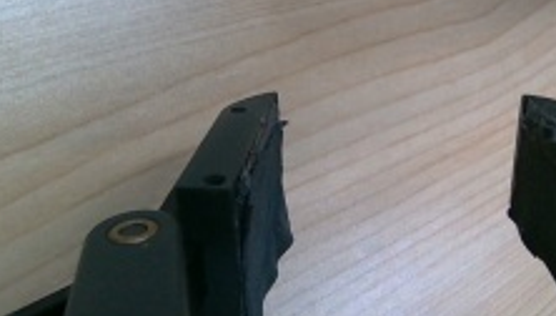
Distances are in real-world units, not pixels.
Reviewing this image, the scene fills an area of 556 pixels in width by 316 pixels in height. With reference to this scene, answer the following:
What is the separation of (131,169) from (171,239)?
2.35 inches

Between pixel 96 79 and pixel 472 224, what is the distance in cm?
11.9

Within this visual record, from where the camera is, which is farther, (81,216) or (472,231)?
(472,231)

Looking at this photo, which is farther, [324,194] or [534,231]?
[324,194]

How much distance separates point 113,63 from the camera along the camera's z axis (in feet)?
0.41

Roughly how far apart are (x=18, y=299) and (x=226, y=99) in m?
0.06

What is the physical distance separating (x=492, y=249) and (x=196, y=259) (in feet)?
0.42

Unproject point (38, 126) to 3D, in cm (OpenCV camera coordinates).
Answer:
(-4.9, -0.7, 11.8)

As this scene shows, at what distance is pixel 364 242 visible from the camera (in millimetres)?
154

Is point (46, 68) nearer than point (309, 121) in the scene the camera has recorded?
Yes

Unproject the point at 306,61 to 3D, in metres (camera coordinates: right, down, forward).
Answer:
(0.008, -0.026, 0.143)

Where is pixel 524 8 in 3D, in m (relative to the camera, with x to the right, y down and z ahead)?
(0.085, -0.051, 0.176)

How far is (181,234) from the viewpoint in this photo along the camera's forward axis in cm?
7.3

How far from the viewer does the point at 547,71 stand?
18.2 centimetres

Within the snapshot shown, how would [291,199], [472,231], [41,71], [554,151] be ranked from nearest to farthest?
[554,151] < [41,71] < [291,199] < [472,231]

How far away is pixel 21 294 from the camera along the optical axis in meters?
0.12

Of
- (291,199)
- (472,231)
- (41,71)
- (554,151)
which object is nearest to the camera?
(554,151)

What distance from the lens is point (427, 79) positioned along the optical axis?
6.31 inches

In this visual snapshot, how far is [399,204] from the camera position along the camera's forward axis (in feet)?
0.52

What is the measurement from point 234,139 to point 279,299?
0.225 ft

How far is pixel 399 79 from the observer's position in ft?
0.51

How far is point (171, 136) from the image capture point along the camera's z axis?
0.13 metres

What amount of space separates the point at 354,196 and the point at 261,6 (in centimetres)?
5.7
